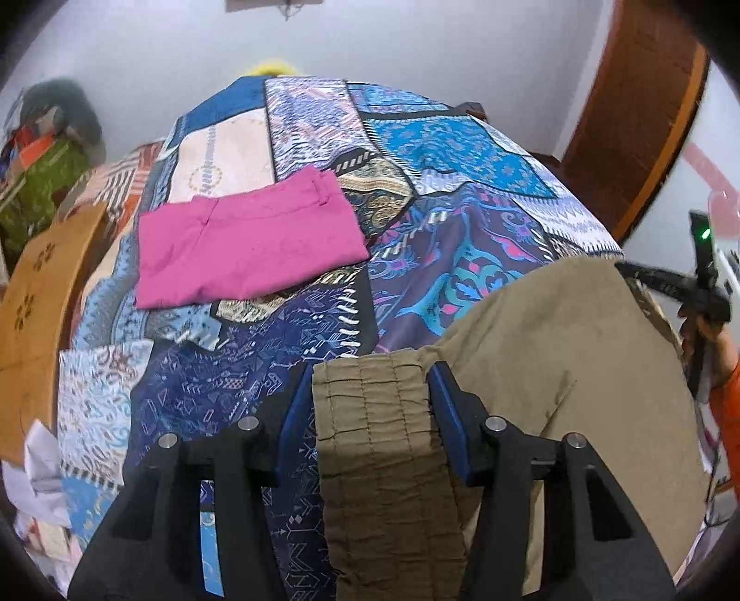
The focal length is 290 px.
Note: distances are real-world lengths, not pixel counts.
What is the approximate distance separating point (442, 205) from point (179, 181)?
1.210 ft

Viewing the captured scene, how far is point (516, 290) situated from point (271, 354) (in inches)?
6.31

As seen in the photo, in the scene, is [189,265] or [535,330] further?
[189,265]

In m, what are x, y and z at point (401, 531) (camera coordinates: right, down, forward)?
(0.011, 0.085, 0.076)

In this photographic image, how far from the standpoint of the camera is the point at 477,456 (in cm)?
6.3

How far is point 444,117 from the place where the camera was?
459 mm

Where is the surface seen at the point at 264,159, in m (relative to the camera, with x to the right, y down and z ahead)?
(-0.159, -0.207, 0.367)

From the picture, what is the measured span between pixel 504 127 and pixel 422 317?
1.97 m

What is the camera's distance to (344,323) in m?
0.19

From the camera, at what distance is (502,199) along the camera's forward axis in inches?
10.13

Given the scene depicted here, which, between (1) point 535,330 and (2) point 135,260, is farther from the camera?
(2) point 135,260

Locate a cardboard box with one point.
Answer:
[37,300]

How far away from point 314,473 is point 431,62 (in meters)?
1.62

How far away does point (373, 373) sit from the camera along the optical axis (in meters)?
0.12

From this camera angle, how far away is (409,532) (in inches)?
3.00

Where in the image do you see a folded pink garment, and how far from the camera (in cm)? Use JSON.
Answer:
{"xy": [250, 250], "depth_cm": 27.8}

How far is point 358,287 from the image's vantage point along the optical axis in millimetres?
213

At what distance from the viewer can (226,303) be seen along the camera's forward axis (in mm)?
249

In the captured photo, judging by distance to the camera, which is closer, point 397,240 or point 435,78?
point 397,240
